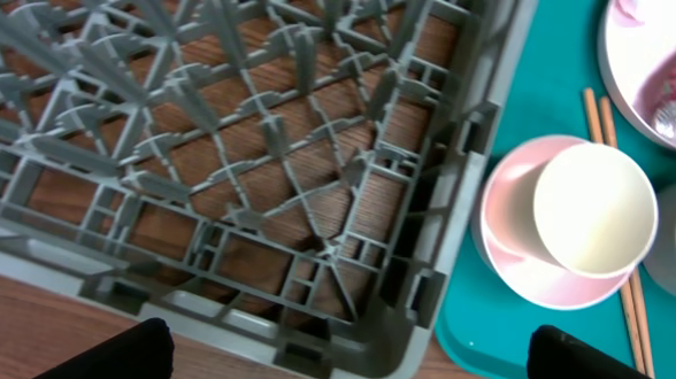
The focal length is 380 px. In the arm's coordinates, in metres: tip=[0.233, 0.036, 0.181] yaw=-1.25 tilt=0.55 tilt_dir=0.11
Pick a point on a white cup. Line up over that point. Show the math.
White cup: pixel (578, 210)
Spot straight below the gripper: (319, 275)
Error right in the picture ≈ 0.145 m
Error up in the picture ≈ 0.043 m
Picture right, in the arm's axes = (cos(yaw), sin(yaw)) = (cos(-1.25), sin(-1.25)) = (0.315, -0.949)
Picture up, in the arm's axes = (-sin(yaw), cos(yaw)) = (0.949, 0.315)
Move = error right × picture right + error up × picture up = 0.145 × (0.315, -0.949) + 0.043 × (0.949, 0.315) = (0.086, -0.124) m
New position = tip + move = (0.233, 0.036) + (0.086, -0.124) = (0.319, -0.088) m
Distance to move = √(0.086² + (-0.124)²) = 0.151 m
Lined up already (within 0.02 m)? 0.151 ≥ 0.02, so no
